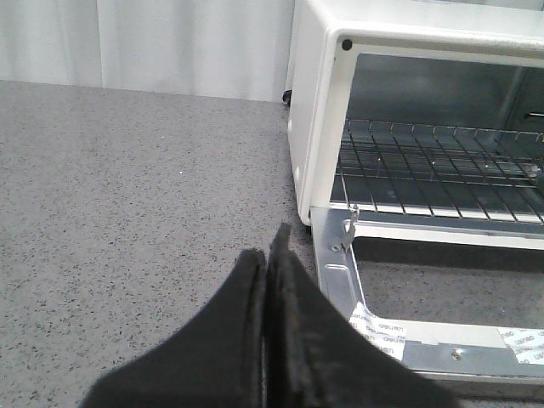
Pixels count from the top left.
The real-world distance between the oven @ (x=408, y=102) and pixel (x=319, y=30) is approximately 10.2 in.
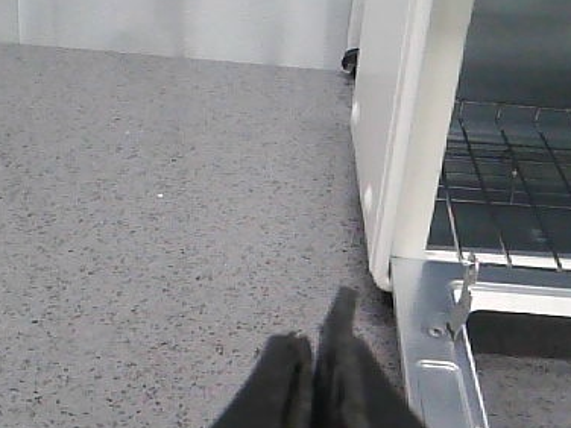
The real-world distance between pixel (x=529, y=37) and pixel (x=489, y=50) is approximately 1.2 in.
